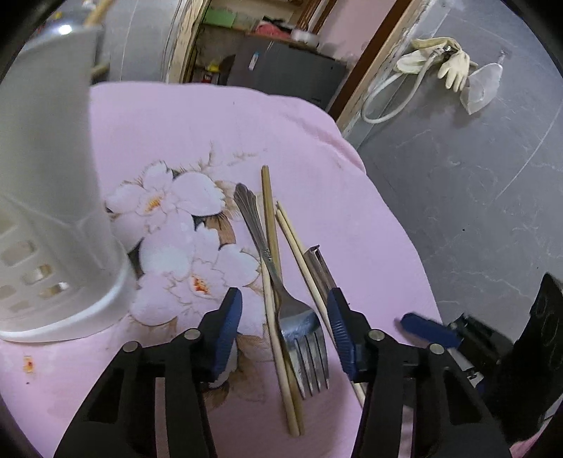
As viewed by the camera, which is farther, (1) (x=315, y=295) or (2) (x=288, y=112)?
(2) (x=288, y=112)

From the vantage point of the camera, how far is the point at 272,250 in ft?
0.54

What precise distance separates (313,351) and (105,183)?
0.21 m

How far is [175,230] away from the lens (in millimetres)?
138

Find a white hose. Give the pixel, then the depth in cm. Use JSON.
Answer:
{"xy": [409, 97], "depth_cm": 58.9}

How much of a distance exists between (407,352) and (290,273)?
0.10m

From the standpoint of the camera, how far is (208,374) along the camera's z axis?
0.207 feet

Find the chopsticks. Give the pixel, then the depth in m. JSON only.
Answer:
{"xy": [270, 246], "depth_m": 0.166}

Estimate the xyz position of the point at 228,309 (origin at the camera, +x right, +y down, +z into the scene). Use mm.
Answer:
(-25, 33, 94)

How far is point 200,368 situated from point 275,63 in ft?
3.80

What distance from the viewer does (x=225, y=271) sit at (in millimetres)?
138

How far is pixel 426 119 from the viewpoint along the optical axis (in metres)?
0.59

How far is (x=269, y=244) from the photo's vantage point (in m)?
0.17

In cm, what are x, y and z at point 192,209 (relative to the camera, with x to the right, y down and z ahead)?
(-6.8, -2.1, 15.3)

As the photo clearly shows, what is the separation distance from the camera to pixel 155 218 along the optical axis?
13.6 centimetres

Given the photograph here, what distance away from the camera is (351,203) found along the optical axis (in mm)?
241

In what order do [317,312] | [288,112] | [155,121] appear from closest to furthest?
1. [317,312]
2. [155,121]
3. [288,112]

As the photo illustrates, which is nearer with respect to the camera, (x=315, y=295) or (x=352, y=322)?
(x=352, y=322)

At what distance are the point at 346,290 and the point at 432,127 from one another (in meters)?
0.79
